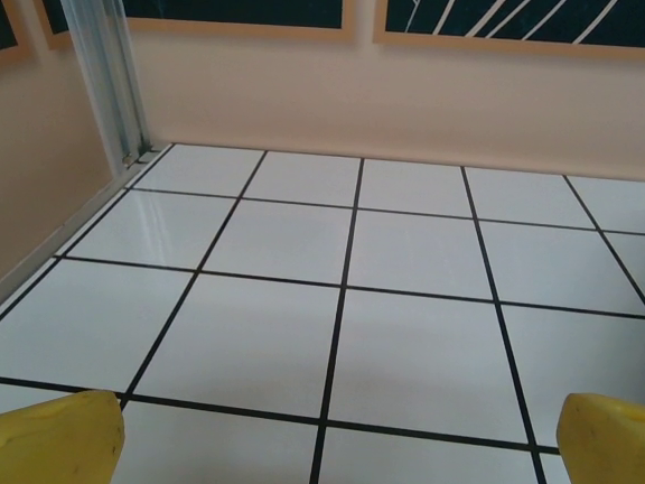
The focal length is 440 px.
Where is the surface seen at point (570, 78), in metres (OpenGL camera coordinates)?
(0.238, 0.156, -0.419)

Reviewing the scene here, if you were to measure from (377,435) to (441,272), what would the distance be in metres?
0.135

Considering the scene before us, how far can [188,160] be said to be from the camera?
0.442 metres

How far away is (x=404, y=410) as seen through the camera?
0.711 feet

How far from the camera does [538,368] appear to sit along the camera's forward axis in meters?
0.239

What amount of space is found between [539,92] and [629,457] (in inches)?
17.07

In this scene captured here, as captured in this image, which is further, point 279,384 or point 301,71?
point 301,71

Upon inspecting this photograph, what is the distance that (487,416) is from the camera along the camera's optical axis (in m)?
0.215

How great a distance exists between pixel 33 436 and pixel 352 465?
153 millimetres

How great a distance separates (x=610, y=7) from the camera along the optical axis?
0.384 meters

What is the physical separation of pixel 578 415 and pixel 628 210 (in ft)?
1.218

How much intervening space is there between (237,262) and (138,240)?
82 mm

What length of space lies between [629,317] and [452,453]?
161mm

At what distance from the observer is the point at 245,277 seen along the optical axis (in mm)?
299

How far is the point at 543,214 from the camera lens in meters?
0.372

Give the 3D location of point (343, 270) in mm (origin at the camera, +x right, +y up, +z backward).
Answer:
(14, -20, -306)

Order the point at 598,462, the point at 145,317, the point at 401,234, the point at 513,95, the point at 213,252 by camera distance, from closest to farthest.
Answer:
the point at 598,462, the point at 145,317, the point at 213,252, the point at 401,234, the point at 513,95

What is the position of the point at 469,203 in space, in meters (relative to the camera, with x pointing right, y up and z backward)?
(0.129, 0.034, -0.384)

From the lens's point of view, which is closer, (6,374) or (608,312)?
(6,374)

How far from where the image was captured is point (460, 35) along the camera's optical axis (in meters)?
0.414

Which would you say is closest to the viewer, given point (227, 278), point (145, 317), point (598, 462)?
point (598, 462)

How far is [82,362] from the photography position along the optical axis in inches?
9.40
